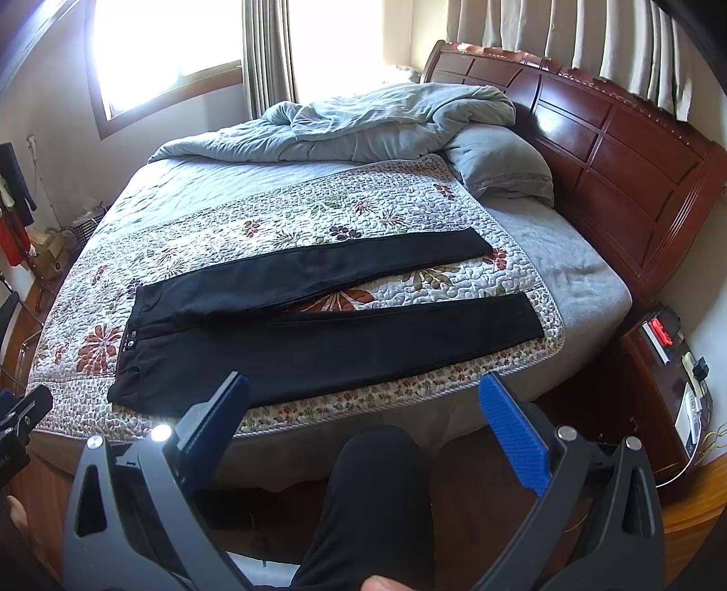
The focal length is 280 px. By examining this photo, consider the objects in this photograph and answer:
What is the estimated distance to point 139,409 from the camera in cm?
38.2

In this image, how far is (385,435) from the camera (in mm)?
377

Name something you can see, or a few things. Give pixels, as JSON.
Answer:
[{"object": "nightstand", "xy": [668, 378]}, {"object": "wooden headboard", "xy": [614, 150]}]

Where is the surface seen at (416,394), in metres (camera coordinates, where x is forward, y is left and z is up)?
(0.449, -0.089, -0.160)

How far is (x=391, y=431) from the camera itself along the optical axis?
38.6 centimetres

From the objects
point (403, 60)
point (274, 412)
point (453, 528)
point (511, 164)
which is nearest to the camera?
point (274, 412)

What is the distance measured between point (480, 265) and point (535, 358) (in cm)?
25.2

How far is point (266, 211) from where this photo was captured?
0.813m

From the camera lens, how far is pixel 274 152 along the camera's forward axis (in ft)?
3.527

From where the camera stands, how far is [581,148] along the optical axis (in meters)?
0.671

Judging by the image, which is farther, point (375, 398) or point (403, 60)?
point (403, 60)

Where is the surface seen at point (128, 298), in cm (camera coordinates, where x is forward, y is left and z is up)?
(56.8, 64.4, 0.2)

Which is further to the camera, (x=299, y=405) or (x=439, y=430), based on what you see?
(x=439, y=430)

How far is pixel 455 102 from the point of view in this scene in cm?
84.6

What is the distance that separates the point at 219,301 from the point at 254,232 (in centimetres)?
27.3

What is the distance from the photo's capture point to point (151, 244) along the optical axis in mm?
744

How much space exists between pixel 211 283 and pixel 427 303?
1.607 ft

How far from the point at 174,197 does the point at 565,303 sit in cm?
147.9
